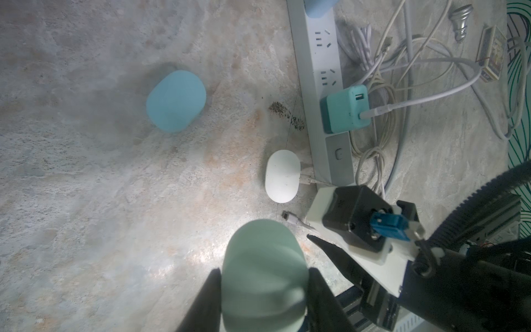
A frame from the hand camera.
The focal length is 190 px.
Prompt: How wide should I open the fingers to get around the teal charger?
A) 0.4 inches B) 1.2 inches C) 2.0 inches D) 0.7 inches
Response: C) 2.0 inches

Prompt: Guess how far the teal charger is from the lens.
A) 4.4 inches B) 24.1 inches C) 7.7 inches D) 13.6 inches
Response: C) 7.7 inches

